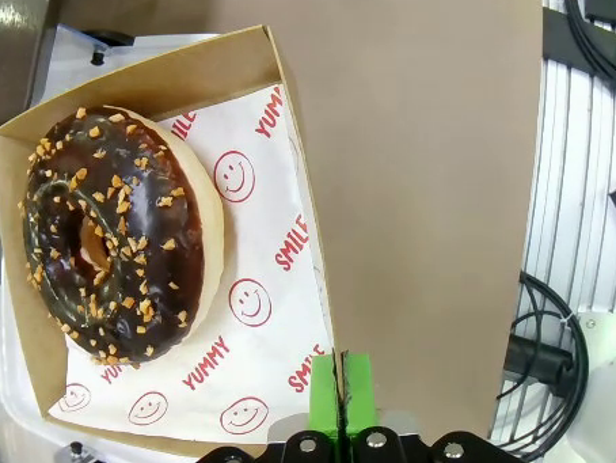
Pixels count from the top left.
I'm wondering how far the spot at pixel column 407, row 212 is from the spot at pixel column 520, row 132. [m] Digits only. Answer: 0.12
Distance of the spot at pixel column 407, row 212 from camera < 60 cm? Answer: yes
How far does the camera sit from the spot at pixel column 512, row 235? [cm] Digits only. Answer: 39
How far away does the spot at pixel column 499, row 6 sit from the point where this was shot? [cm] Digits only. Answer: 39
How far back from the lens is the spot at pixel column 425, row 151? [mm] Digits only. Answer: 407
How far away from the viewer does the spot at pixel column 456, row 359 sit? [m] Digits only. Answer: 0.41
